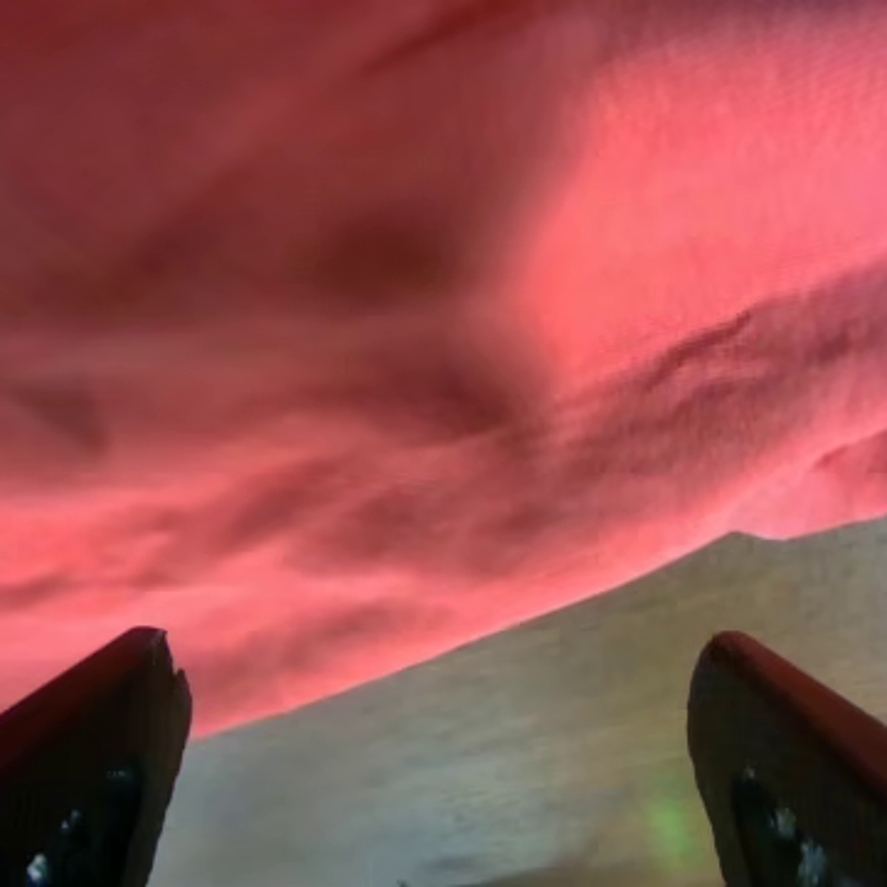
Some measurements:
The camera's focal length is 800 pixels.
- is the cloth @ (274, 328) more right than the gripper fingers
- No.
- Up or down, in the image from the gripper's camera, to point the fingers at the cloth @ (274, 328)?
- Up.
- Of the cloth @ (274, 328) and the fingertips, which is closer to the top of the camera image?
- The cloth @ (274, 328).
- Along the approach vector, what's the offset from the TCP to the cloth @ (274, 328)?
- 5.7cm.
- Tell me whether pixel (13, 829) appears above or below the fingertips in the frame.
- Below.
